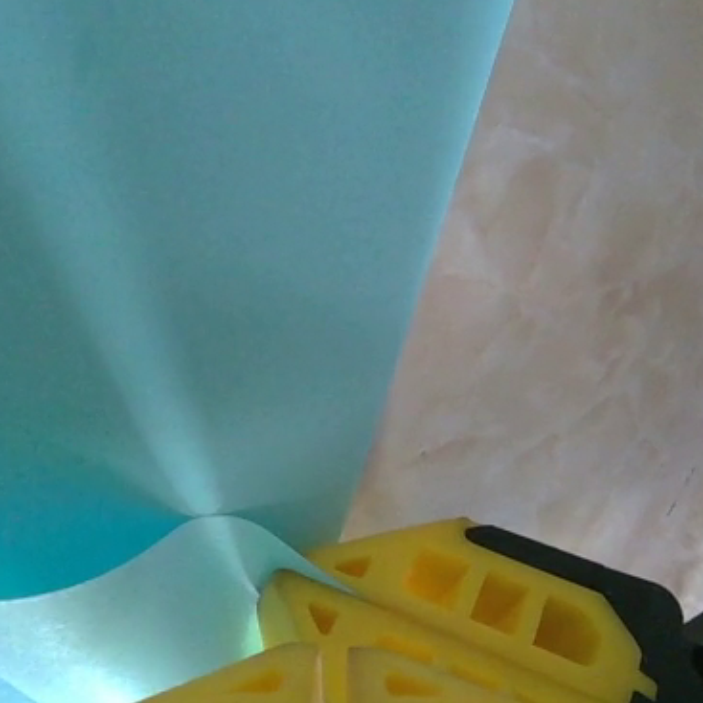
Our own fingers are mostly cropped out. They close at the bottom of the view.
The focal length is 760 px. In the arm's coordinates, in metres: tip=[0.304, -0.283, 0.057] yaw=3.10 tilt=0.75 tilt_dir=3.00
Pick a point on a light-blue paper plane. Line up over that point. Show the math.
Light-blue paper plane: at (92, 228)
Spot straight below the gripper: (159, 526)
Offset right in the picture ~ -0.004 m
Offset up in the picture ~ 0.049 m
Picture right, in the arm's axes = (cos(yaw), sin(yaw)) = (cos(3.10), sin(3.10)) = (-0.999, 0.042)
Picture up, in the arm's axes = (-sin(yaw), cos(yaw)) = (-0.042, -0.999)
Move = offset right * picture right + offset up * picture up = -0.004 * (-0.999, 0.042) + 0.049 * (-0.042, -0.999) = (0.002, -0.049) m
New position = tip + move = (0.304, -0.283) + (0.002, -0.049) = (0.306, -0.332) m
Length of the move = sqrt(0.002**2 + (-0.049)**2) = 0.049 m
Already lined up (within 0.02 m)? 0.049 >= 0.02, so no
